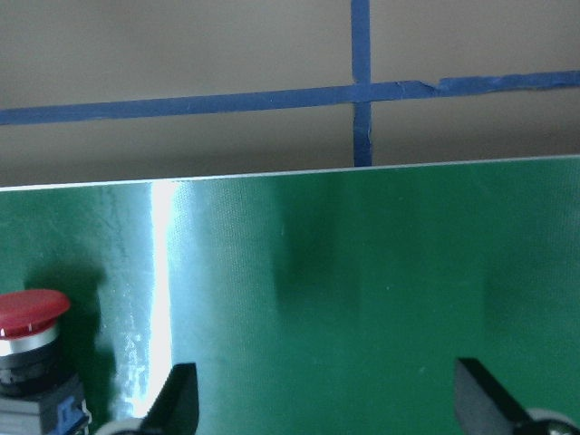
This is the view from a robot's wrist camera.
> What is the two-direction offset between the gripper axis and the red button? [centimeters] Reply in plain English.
Needs 12.0 cm to the left and 1.7 cm up to point at the red button.
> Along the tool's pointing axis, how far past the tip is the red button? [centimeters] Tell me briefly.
Roughly 1.5 cm ahead of the tips.
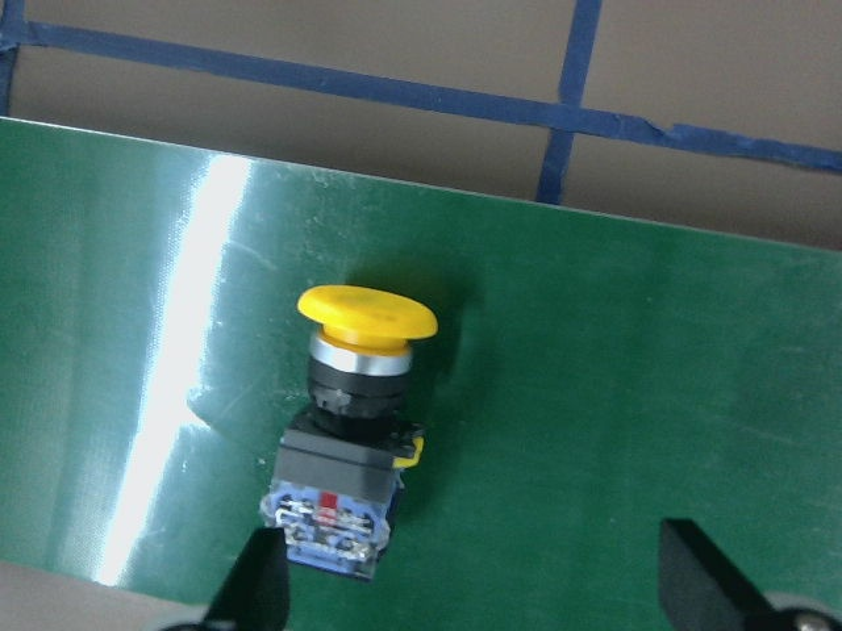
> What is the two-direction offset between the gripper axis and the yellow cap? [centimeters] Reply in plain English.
Needs 2.6 cm to the left and 5.5 cm up to point at the yellow cap.
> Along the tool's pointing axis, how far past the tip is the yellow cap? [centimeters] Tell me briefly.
Roughly 0.9 cm ahead of the tips.
